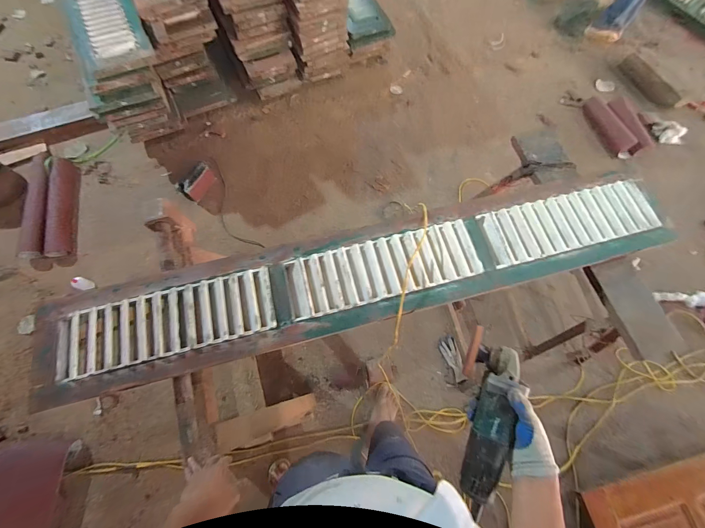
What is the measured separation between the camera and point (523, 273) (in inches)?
34.30

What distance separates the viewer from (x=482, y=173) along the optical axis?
1.853m

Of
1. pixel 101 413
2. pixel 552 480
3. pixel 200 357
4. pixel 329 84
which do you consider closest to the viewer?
pixel 552 480

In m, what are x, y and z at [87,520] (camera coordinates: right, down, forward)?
(-1.151, 1.117, 1.328)

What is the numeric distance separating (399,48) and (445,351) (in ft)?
6.731

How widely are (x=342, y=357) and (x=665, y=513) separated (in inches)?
59.73

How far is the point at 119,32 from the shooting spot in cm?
144.6

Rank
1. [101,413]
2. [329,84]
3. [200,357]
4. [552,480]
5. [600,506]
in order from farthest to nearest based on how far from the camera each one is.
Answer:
[329,84] → [101,413] → [600,506] → [200,357] → [552,480]

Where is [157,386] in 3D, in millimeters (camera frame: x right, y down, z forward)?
(-894, 561, 1397)

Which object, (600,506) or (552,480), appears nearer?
(552,480)

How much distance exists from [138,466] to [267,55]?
2.236m

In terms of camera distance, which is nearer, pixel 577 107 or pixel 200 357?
pixel 200 357

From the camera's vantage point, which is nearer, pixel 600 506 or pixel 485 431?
pixel 485 431

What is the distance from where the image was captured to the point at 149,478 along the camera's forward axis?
53.35 inches

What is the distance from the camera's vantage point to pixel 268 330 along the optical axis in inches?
31.40

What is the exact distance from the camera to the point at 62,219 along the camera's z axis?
5.540 feet

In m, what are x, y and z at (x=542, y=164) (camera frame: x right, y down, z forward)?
(0.649, -0.342, 1.045)

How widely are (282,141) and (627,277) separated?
1870 mm

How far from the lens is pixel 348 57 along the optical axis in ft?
6.461

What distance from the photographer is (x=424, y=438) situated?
1.418m

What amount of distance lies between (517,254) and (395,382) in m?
0.873

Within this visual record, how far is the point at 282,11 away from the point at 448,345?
1.998 meters

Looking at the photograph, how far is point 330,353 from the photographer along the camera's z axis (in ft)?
4.869
